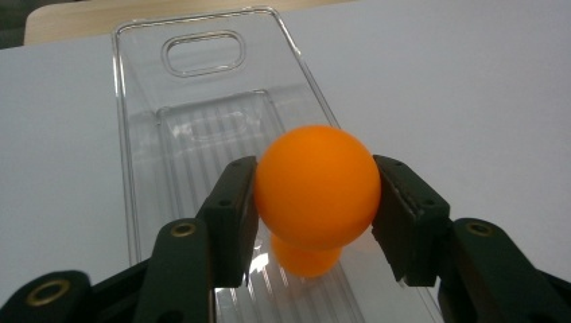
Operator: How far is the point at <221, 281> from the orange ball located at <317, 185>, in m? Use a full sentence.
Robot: The Euclidean distance from the point at <221, 281> to the orange ball located at <317, 185> measures 0.035 m.
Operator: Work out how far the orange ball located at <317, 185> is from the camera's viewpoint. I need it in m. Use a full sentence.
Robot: The distance between the lens and the orange ball located at <317, 185> is 0.071 m.
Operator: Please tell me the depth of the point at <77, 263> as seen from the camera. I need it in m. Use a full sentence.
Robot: From where the picture was taken, the point at <77, 263> is about 0.175 m away.
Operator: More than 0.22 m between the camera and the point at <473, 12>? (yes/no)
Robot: yes
